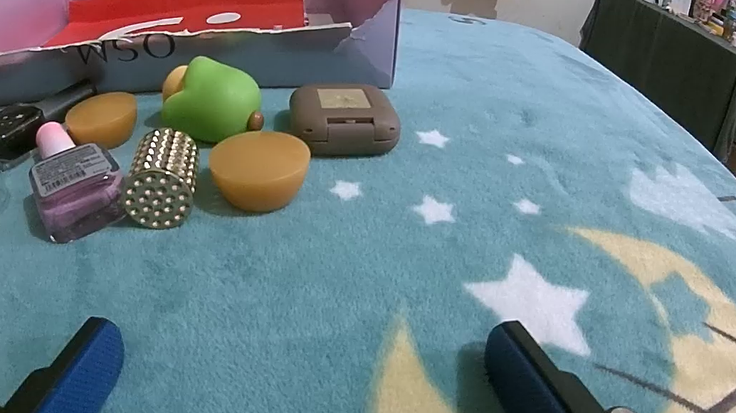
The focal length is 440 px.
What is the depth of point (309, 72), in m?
0.24
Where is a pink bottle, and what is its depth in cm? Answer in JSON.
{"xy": [75, 184], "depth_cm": 13.7}
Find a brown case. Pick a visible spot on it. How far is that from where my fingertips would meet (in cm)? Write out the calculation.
Where the fingertips would meet: at (308, 321), depth ≈ 12.9 cm
Brown case: at (340, 120), depth ≈ 18.2 cm
Ahead = object depth - fingertip depth = 18.2 - 12.9 = 5.3 cm
Right of the fingertips ≈ 1.4 cm
Down from the fingertips ≈ -7.0 cm
Distance = sqrt(ahead^2 + right^2 + down^2) = sqrt(5.3^2 + 1.4^2 + (-7.0)^2) = 8.9 cm
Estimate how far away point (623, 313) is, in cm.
11.4
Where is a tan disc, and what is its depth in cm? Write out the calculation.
Pixel: (258, 171)
Edge pixels: (210, 171), (306, 171)
Apparent size = 306 - 210 = 96 px
True size ≈ 3.4 cm
Depth = focal length * true size / apparent size = 440 * 3.4 / 96 = 15.6 cm
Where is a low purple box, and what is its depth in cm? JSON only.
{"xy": [337, 43], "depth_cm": 22.6}
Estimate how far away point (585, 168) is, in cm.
18.7
